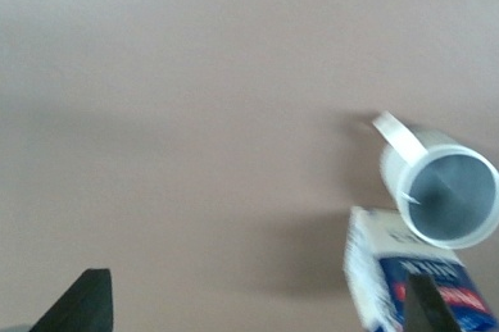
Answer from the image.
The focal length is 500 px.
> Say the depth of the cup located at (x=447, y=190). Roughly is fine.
The camera is 48 cm from the cup located at (x=447, y=190).
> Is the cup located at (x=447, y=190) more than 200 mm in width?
nope
